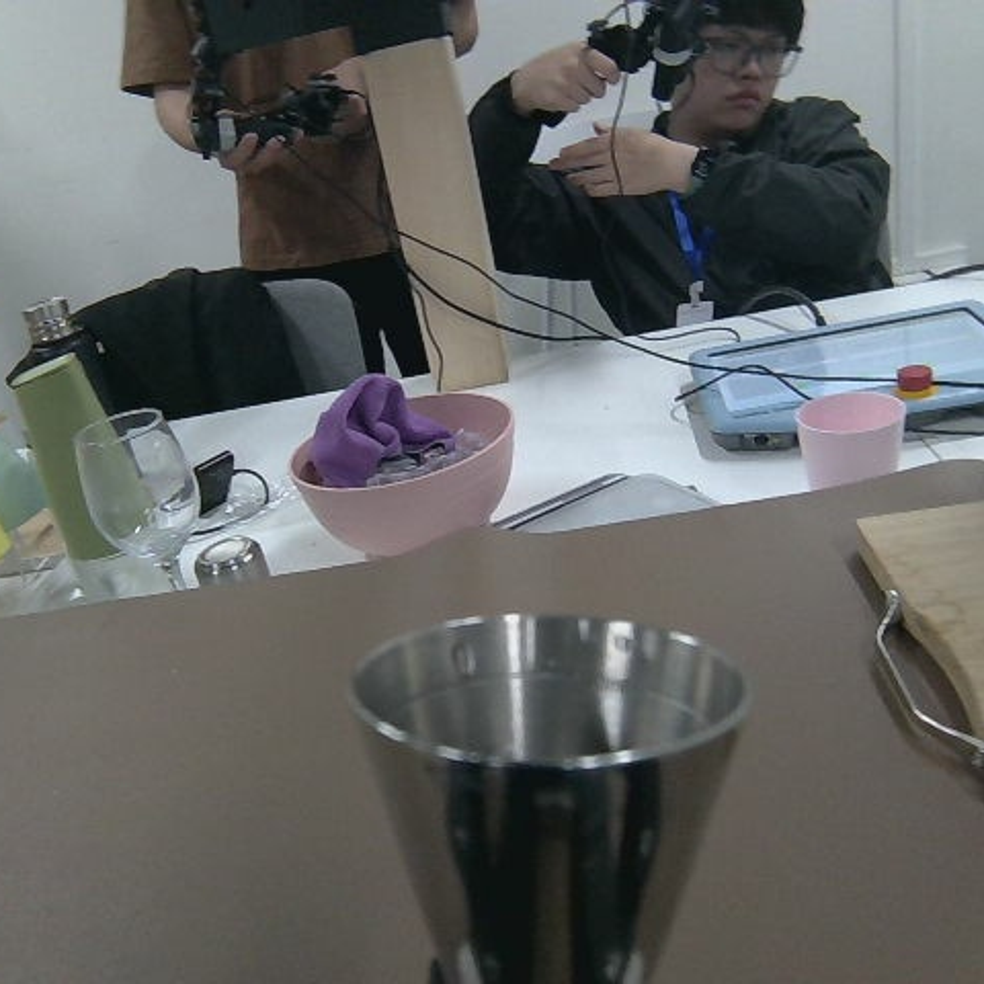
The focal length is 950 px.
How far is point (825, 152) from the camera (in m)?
1.293
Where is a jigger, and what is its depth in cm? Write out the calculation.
Position in the image: (560, 872)
Opposite edges: (384, 799), (712, 799)
Apparent span = 712 - 384 = 328 px
Physical span ~ 4.6 cm
Distance = focal length * physical span / apparent span = 950 * 4.6 / 328 = 13.3 cm
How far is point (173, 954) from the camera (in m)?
0.360
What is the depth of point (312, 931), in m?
0.356
